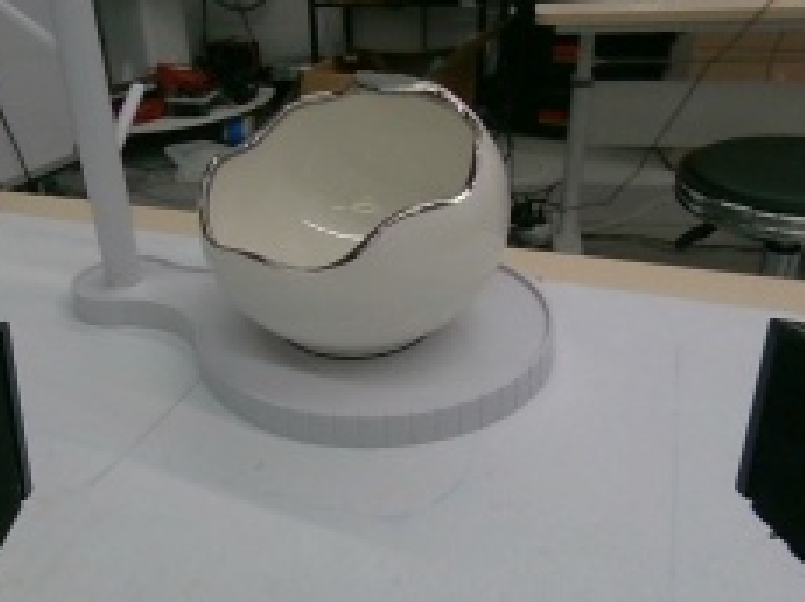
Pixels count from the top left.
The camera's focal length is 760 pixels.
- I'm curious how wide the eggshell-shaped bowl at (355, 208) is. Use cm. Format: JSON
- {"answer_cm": 12.6}
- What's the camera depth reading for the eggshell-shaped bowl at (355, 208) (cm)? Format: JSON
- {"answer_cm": 38.6}
